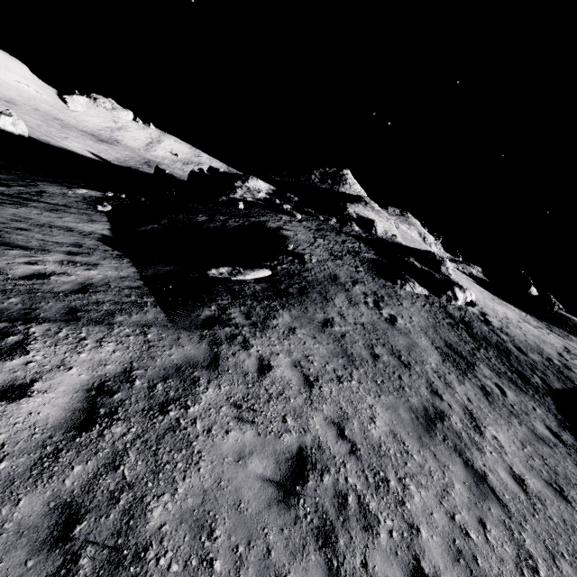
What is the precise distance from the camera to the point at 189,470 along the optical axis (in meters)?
3.81

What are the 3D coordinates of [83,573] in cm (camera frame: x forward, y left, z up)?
(267, 190, -264)

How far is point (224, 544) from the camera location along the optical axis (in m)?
3.19

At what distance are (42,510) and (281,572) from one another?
2.59 m

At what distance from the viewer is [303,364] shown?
23.5 feet

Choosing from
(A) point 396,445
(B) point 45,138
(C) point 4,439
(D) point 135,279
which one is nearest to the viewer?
(C) point 4,439

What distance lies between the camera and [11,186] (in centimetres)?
1512

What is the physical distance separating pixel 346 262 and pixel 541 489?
46.0 ft

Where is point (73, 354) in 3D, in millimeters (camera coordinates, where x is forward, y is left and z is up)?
(4828, 3598, -1109)

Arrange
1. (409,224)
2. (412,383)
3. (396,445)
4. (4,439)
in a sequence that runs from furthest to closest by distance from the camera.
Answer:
(409,224) → (412,383) → (396,445) → (4,439)

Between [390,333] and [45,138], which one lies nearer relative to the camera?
[390,333]

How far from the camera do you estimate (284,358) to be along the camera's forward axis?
7.11m

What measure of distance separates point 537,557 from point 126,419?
6.67m

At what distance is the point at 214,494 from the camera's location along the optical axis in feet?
11.9

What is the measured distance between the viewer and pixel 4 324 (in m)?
4.80

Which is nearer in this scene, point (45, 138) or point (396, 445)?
point (396, 445)

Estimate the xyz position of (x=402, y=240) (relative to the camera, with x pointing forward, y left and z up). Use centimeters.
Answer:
(3319, -1312, 555)

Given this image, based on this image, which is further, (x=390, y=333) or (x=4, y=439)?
(x=390, y=333)

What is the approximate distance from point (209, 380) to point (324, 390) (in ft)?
8.47

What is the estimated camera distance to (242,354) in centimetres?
658

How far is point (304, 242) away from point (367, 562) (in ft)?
57.4

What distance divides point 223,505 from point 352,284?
501 inches

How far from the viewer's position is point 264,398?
5.52 metres
